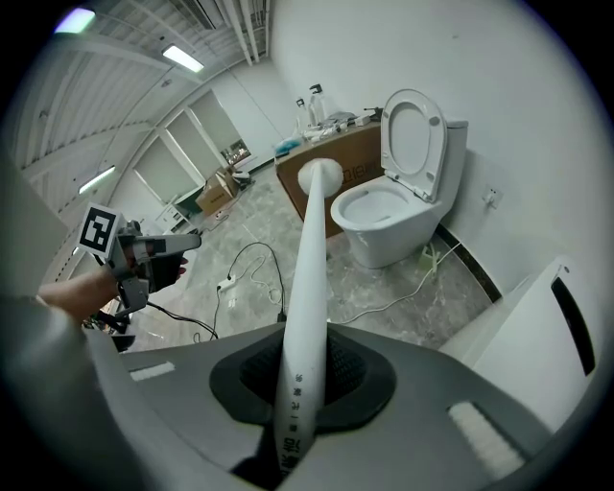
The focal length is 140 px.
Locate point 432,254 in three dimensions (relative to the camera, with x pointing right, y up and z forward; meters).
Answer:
(0.670, -0.028, 0.633)

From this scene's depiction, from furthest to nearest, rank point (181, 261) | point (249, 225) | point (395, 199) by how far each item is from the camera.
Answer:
point (249, 225)
point (395, 199)
point (181, 261)

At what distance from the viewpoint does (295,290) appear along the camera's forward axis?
102 millimetres

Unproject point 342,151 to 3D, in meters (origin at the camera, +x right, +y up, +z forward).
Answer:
(0.195, 0.533, 0.697)

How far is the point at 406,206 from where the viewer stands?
0.621 metres

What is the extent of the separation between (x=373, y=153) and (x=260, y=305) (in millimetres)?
1221

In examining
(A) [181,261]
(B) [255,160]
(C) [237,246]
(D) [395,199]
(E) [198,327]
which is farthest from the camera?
(B) [255,160]

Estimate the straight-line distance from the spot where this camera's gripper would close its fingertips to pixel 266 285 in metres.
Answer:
1.019

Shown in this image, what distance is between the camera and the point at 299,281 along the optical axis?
10.4cm

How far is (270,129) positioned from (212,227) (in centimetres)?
273.0

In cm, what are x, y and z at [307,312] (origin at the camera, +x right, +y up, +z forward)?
(0.1, -4.2, 9.2)

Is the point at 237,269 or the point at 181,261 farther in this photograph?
the point at 237,269

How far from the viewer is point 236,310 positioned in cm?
101.1

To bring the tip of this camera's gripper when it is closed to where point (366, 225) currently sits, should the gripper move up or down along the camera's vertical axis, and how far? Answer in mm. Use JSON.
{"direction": "up", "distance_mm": 147}

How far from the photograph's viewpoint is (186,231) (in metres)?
2.956

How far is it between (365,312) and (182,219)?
504.2 cm

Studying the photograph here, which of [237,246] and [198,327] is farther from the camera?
[237,246]

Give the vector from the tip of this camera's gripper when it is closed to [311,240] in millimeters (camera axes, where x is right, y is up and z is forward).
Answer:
(11, 61, 12)

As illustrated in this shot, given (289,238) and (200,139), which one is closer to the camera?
(289,238)

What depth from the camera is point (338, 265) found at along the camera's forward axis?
3.100 feet

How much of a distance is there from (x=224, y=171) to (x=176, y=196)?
2150 millimetres

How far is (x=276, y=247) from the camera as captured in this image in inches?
50.58

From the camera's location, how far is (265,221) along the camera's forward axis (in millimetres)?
1671

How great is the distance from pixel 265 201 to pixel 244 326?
5.508 ft

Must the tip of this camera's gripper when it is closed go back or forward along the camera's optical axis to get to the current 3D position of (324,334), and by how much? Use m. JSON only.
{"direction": "back", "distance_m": 0.020}

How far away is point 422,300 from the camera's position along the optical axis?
615 millimetres

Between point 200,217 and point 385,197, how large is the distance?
12.686 ft
